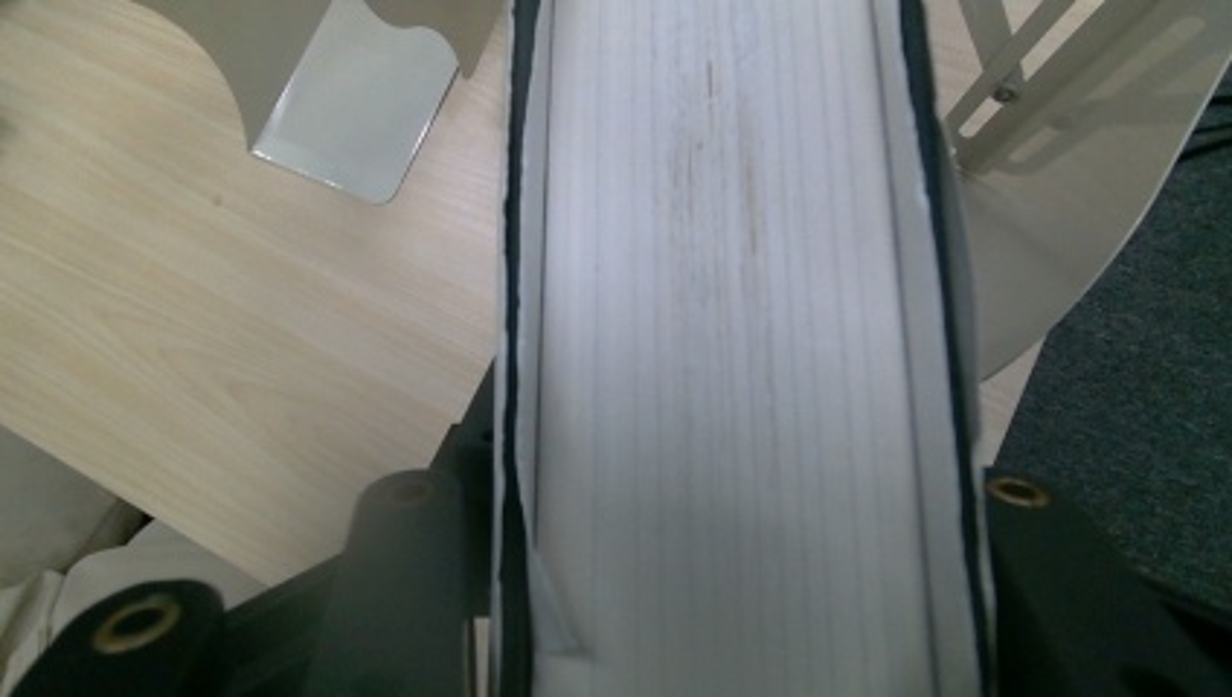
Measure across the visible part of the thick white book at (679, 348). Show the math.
Physical span ≈ 4.9 cm
Edge pixels: (504, 348), (960, 348)
Span in the image = 960 - 504 = 456 px
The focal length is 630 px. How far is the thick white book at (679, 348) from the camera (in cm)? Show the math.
Distance from the camera = focal length × physical span / span in the image = 630 × 4.9 / 456 = 6.8 cm
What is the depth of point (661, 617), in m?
0.064
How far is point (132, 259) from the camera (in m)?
0.327
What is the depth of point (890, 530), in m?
0.064
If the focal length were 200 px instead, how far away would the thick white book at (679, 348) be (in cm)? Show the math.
Distance from the camera = focal length × physical span / span in the image = 200 × 4.9 / 456 = 2.1 cm
